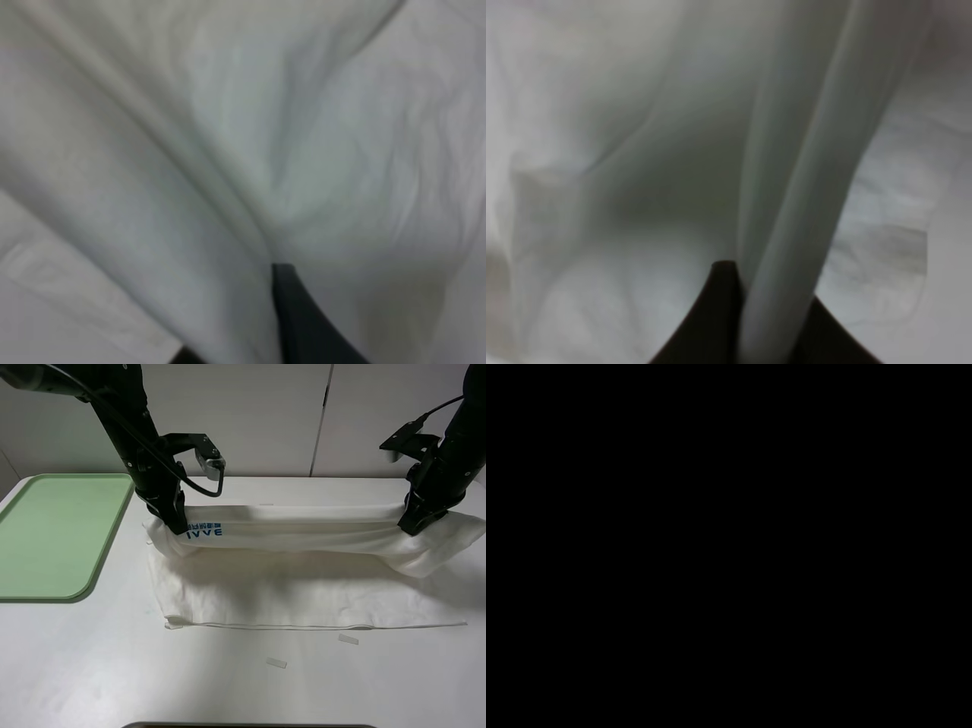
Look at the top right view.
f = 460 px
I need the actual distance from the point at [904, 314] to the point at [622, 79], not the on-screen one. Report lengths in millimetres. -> About 165 mm.
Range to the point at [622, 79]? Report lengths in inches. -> The camera is 7.5 in from the point at [622, 79].
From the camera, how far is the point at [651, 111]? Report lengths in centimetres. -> It's roughly 19.4 cm from the lens.
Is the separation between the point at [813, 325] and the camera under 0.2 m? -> Yes.
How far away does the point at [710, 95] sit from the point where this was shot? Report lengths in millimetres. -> Close to 190 mm.
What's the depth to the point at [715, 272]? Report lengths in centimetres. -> The point at [715, 272] sits about 11.5 cm away.
